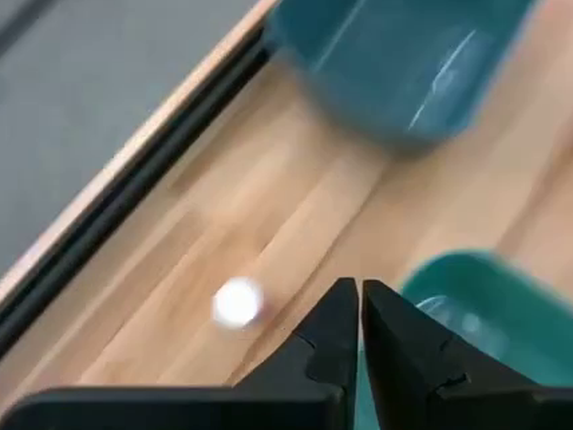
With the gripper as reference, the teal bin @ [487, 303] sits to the right.
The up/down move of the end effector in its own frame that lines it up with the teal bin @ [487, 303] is 9.3 centimeters down.
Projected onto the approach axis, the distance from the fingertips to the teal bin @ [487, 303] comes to 15.3 centimeters.
